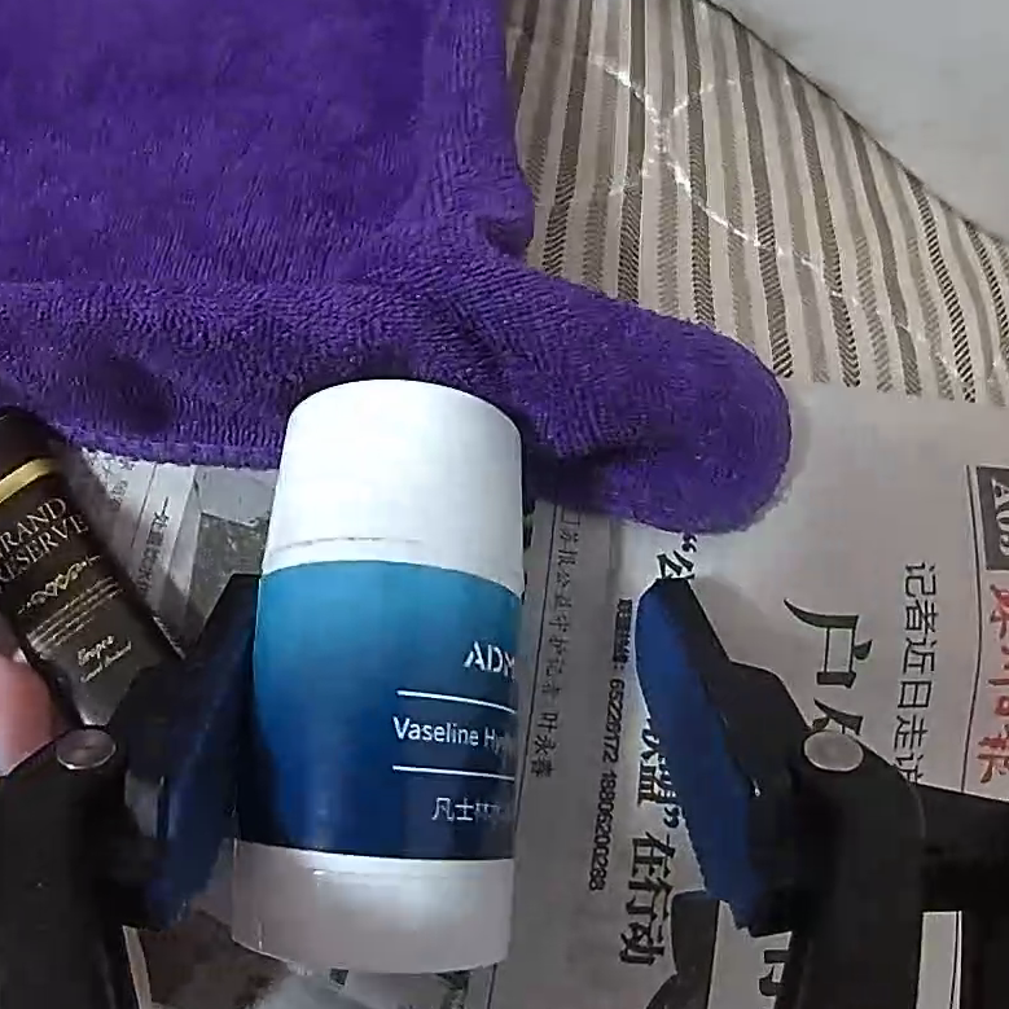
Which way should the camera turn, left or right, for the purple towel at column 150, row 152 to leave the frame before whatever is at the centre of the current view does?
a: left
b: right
b
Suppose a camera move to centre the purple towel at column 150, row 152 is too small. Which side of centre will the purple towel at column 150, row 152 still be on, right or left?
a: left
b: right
a
